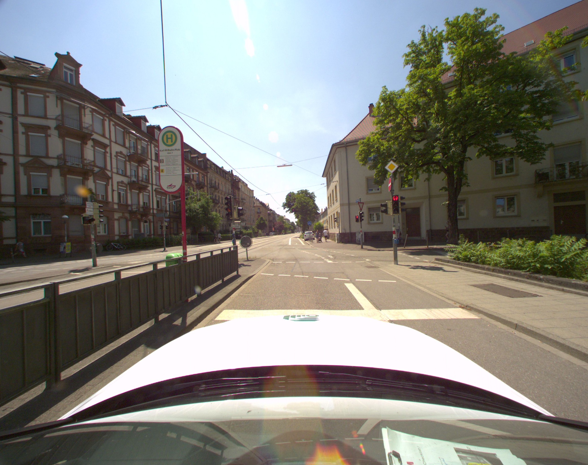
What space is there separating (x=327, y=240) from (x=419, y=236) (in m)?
12.6

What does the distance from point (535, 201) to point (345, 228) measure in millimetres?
14259

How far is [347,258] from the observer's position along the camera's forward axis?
1242cm

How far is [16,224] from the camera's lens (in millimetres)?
19769

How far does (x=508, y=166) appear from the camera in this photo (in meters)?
17.1

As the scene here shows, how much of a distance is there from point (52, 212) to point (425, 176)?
34690 mm

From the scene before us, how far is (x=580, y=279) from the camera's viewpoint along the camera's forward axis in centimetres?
480

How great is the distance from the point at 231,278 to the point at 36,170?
87.3 feet

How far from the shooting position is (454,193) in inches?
617

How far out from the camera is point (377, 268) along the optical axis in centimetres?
900

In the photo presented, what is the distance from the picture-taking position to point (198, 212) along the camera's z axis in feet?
116

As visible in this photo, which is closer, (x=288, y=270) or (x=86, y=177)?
(x=288, y=270)

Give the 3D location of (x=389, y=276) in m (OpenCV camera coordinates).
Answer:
(3.08, 1.50, 7.44)

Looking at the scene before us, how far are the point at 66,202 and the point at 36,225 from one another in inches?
143

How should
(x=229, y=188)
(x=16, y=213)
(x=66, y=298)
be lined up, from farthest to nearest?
(x=229, y=188) → (x=16, y=213) → (x=66, y=298)

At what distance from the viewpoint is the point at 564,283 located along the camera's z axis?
4855 millimetres

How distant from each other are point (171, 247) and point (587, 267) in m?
33.0

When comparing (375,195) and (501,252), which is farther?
(375,195)

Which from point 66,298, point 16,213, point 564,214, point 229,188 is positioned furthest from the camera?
point 229,188

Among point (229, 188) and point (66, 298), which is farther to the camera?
point (229, 188)

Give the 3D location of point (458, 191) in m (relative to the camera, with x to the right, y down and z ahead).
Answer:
(11.38, -2.75, 15.62)

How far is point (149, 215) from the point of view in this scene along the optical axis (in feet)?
103

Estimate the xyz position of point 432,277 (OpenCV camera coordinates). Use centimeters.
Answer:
(416, 141, 684)
